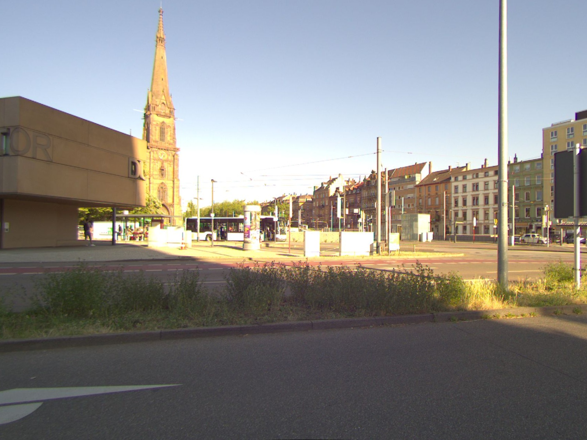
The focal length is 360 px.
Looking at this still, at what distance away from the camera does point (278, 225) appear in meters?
40.0

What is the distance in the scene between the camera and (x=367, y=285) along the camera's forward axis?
5958 mm

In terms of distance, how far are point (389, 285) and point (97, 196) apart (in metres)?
22.6

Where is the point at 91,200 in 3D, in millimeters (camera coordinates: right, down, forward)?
(-12374, -1178, 22865)

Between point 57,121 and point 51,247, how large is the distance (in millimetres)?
7047

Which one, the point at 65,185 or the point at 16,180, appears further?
the point at 65,185

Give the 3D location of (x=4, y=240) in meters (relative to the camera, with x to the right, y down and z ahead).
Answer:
(-16.56, 1.16, 21.59)

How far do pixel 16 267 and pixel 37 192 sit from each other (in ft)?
28.2

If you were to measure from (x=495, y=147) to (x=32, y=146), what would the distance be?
21596 mm

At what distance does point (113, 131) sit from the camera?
2464cm

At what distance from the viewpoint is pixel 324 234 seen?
48356 millimetres

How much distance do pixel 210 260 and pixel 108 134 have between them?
13498 mm

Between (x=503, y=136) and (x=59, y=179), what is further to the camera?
(x=59, y=179)

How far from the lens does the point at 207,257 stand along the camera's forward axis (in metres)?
17.3

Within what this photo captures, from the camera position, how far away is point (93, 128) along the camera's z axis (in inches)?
906

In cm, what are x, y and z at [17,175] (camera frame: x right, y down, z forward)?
(-1373, -210, 1875)

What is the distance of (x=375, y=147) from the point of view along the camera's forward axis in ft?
75.2

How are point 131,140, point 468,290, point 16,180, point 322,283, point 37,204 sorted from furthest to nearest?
point 131,140 → point 37,204 → point 16,180 → point 322,283 → point 468,290

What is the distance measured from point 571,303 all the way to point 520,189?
84.5m

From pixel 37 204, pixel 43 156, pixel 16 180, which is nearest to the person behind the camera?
pixel 16 180

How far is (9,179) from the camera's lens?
61.7 ft

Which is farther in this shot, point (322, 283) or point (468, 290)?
point (322, 283)

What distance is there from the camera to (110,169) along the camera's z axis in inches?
955
